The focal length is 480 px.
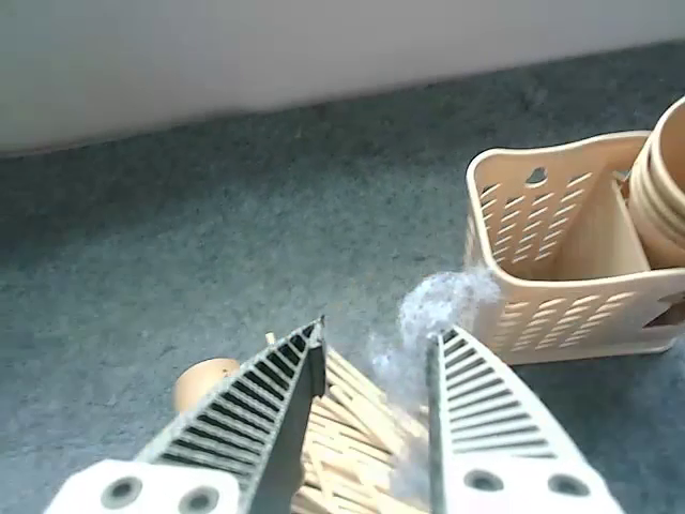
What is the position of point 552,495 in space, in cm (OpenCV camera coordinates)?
(3.1, 3.4, 7.0)

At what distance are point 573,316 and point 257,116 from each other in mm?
355

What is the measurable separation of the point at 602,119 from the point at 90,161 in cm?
48.7

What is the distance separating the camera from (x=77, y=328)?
41.2 centimetres

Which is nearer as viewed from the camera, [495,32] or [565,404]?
[565,404]

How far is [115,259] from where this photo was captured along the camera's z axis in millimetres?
436

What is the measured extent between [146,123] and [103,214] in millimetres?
108

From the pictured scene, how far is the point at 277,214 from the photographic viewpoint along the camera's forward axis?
0.431 m

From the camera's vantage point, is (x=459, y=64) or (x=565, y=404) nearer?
(x=565, y=404)

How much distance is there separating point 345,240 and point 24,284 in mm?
295

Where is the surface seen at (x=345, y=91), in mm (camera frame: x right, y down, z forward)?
(3, -165, 482)

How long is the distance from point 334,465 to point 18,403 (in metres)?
0.265

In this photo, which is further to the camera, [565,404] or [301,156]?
[301,156]

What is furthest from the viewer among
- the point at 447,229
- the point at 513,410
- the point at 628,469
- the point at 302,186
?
the point at 302,186

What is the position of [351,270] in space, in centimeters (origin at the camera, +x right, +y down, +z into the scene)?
(0.8, 1.1, 39.6)

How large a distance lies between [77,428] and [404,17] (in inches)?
16.76

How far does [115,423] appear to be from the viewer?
37.1 centimetres

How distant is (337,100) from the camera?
48.0cm

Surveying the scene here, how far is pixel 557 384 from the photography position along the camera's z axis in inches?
13.12

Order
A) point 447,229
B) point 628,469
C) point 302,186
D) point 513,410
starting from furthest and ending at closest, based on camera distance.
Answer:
point 302,186
point 447,229
point 628,469
point 513,410

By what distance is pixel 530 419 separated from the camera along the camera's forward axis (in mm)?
90

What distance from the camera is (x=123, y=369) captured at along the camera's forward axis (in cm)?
38.9

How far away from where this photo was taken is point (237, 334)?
0.386 meters
